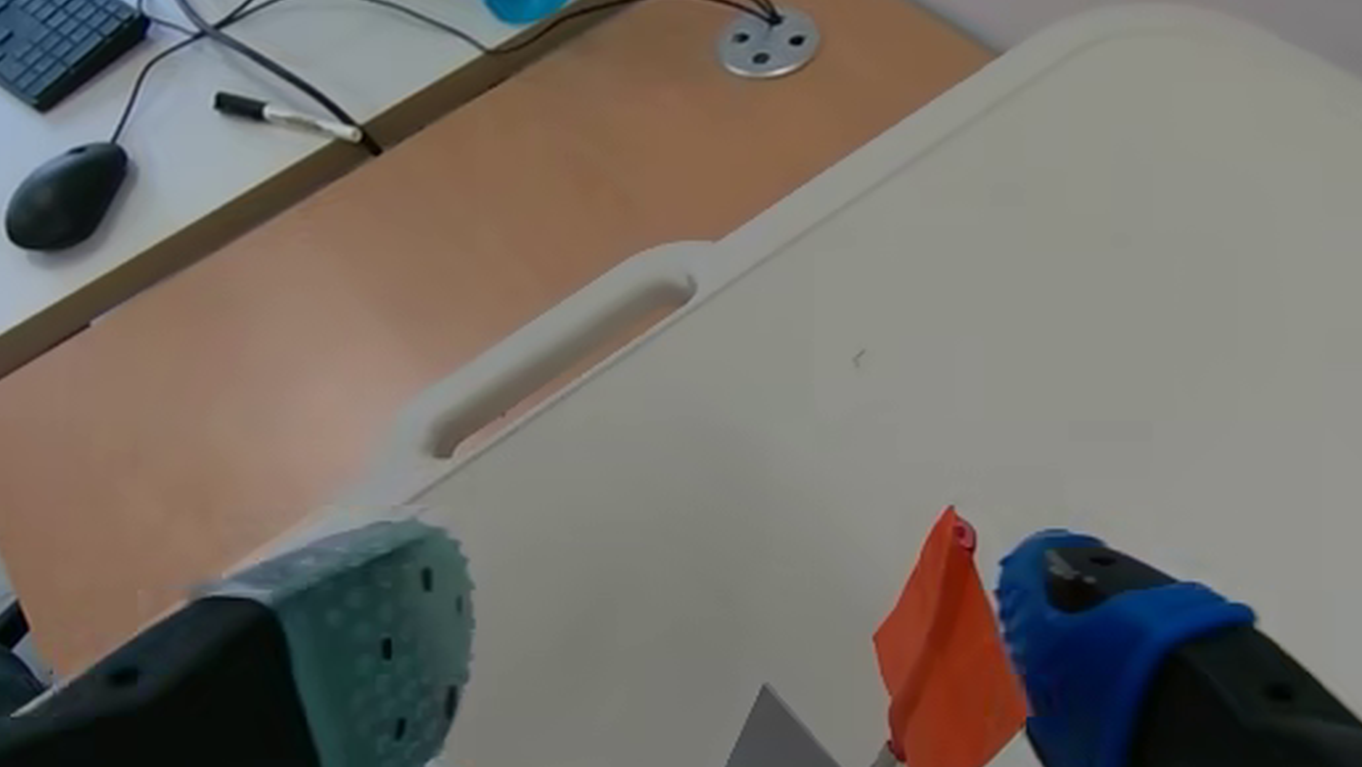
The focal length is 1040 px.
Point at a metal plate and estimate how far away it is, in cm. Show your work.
Position in the image: (757, 46)
Endpoints: (718, 52), (817, 37)
Apparent size = √((817 − 718)² + (52 − 37)²) = 100 px
Real size ≈ 7.3 cm
Depth = focal length × real size / apparent size = 1040 × 7.3 / 100 = 75.9 cm
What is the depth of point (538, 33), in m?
0.777
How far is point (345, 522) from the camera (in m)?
0.313
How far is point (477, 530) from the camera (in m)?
0.307
